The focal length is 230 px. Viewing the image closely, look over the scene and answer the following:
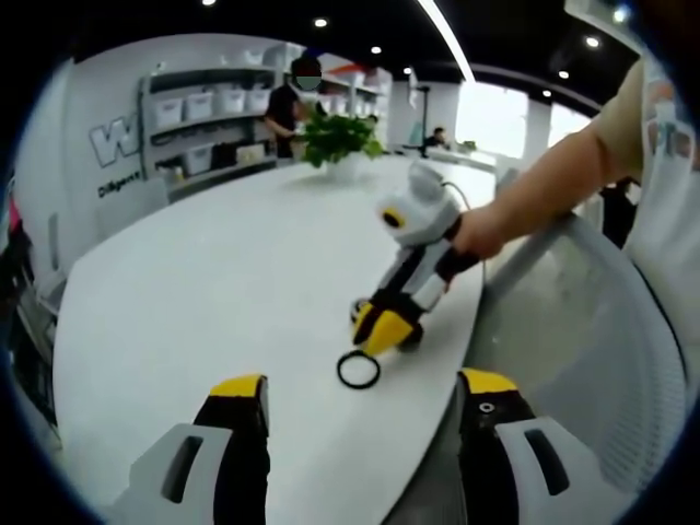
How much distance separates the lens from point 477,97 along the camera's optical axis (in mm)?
3476

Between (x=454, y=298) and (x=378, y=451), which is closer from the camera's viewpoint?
(x=378, y=451)

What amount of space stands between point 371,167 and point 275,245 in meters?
0.966

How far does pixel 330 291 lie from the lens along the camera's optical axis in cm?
34.2

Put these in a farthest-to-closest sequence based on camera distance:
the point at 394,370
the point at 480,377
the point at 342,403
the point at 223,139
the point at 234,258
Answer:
the point at 223,139 > the point at 234,258 > the point at 394,370 > the point at 342,403 > the point at 480,377

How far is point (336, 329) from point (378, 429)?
13.4 centimetres

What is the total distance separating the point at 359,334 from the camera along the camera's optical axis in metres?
0.246

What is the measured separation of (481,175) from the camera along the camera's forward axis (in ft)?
4.621

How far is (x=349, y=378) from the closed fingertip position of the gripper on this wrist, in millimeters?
122

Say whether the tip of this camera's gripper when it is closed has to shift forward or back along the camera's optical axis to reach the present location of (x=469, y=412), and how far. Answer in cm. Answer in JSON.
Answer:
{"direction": "back", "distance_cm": 4.3}

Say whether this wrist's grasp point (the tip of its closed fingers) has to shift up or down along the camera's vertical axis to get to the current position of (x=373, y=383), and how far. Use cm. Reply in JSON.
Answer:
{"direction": "down", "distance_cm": 5.7}

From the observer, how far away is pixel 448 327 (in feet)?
0.935

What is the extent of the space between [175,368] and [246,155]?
2.474 metres

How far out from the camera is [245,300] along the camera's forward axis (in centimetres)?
31.6

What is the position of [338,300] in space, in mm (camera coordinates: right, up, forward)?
(-28, -43, 326)

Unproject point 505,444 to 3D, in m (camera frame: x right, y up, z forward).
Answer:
(0.046, -0.055, 0.046)

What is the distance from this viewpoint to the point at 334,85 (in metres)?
2.558

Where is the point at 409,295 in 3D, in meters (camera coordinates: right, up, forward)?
(0.048, -0.024, 0.215)

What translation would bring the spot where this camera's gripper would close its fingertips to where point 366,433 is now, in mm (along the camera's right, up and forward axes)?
(4, -91, 59)

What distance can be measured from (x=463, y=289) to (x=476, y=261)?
11.1 centimetres

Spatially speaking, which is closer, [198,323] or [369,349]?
[369,349]

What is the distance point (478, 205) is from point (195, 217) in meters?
0.995

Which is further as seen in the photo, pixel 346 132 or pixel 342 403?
pixel 346 132

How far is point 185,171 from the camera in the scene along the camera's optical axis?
5.434 feet

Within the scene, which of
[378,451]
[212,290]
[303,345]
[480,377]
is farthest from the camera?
[212,290]

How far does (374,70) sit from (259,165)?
2.759 meters

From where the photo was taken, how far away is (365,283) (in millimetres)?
357
